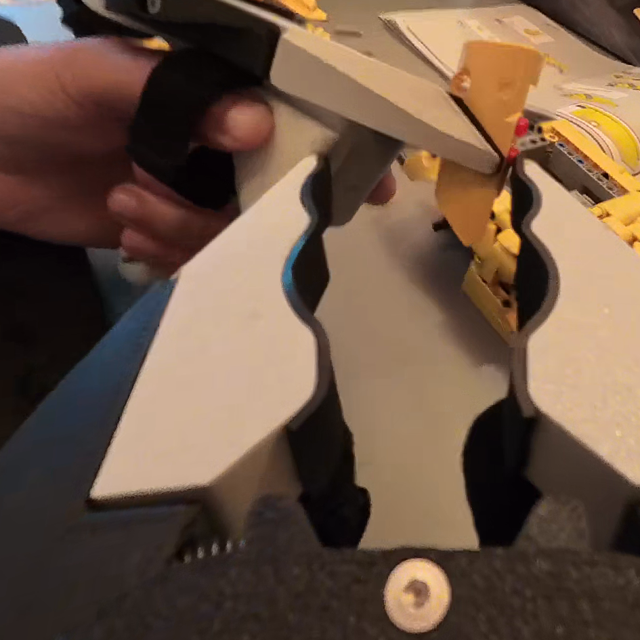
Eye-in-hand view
How far apart are point (16,73) and point (407,410) in real space, point to point? Use centimeters. Number only.
=> 18.2
How far apart are point (492,357) and point (159,233) in real space, point to point? Use centimeters. Number only.
=> 15.2
How far apart are point (64,387) and point (150,81) in real space, point to point? Use centimeters. Number only.
=> 9.9
Camera distance of point (492,357)? Use centimeters. Number only.
=> 25.0
